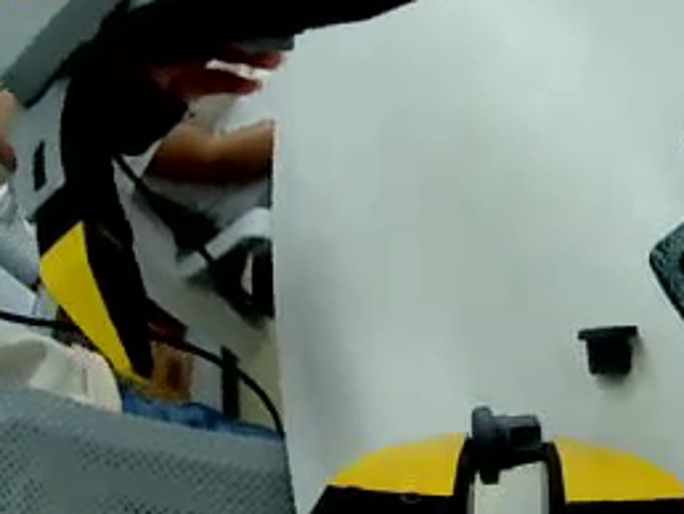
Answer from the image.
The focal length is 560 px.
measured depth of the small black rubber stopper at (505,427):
12 centimeters
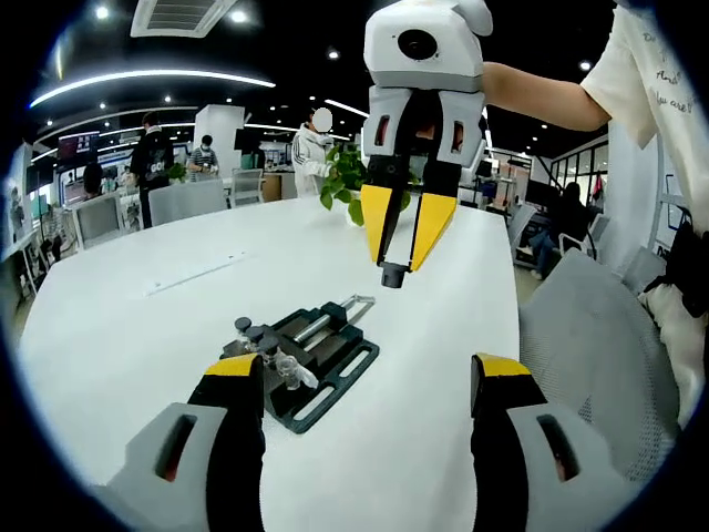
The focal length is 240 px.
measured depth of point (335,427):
17 centimeters
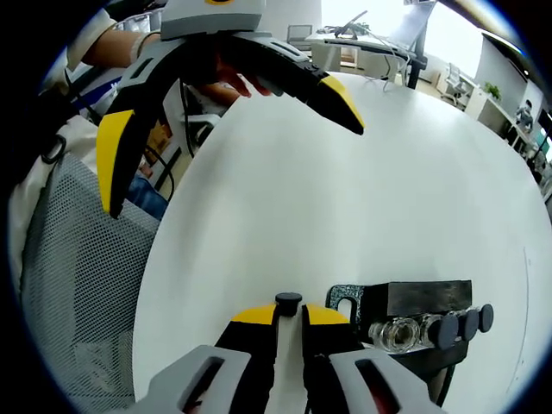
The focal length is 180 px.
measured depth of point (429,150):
20 centimeters
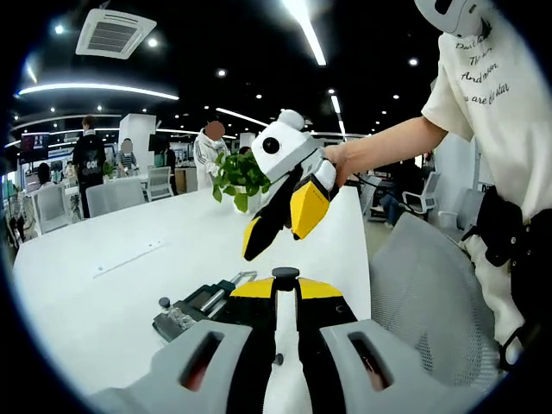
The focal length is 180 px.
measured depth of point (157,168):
239 centimeters
